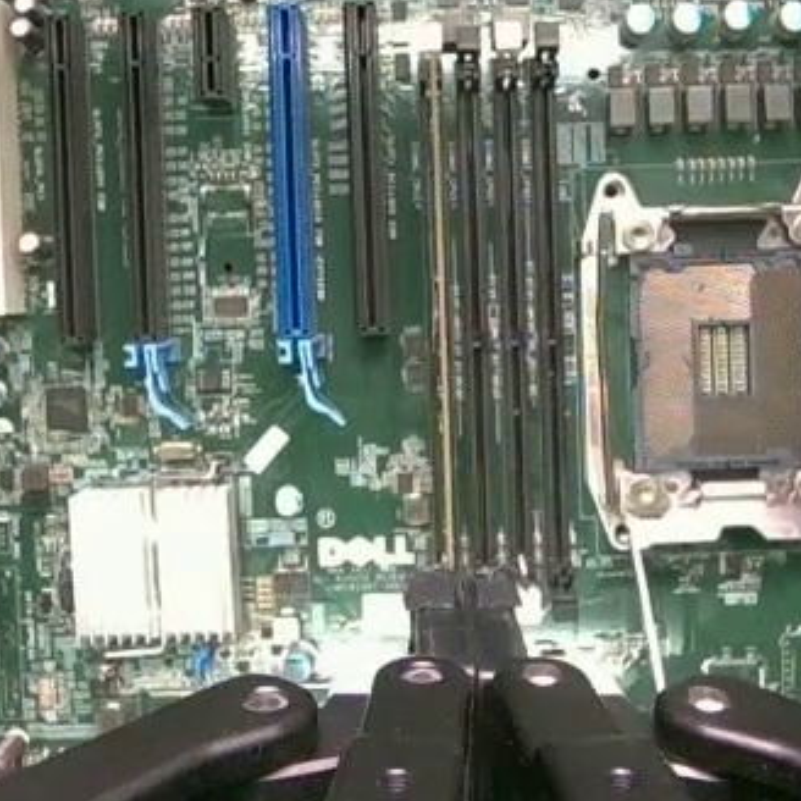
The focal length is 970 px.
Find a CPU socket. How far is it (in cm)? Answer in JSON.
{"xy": [716, 308], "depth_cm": 26.3}
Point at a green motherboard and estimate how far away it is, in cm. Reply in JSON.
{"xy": [343, 321], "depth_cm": 26.7}
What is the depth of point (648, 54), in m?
0.264
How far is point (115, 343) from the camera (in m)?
0.269
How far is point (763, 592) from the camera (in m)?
0.267
